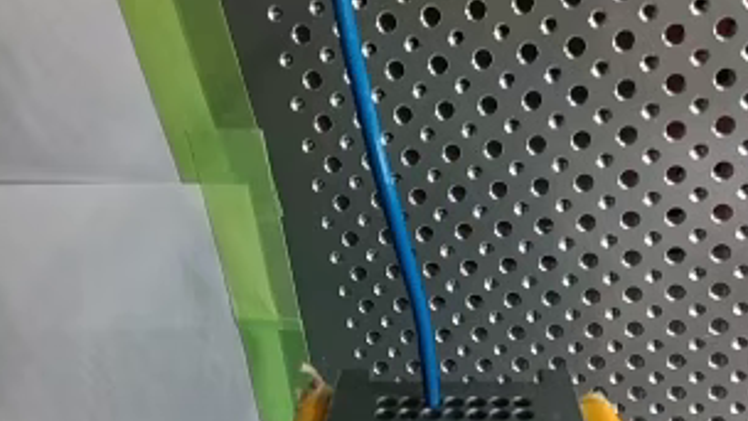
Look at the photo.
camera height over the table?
roughly 0.334 metres
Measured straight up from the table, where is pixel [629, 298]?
roughly 0.000 metres
